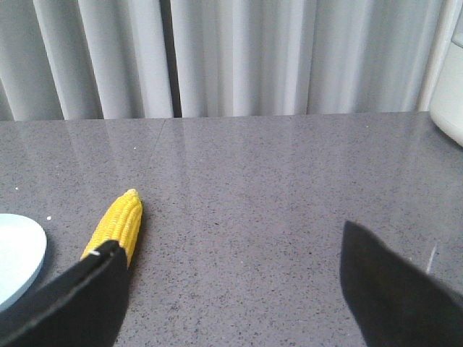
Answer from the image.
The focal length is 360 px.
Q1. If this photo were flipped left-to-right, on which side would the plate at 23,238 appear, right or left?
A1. right

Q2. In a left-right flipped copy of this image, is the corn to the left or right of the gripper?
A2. right

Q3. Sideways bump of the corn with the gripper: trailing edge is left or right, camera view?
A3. right

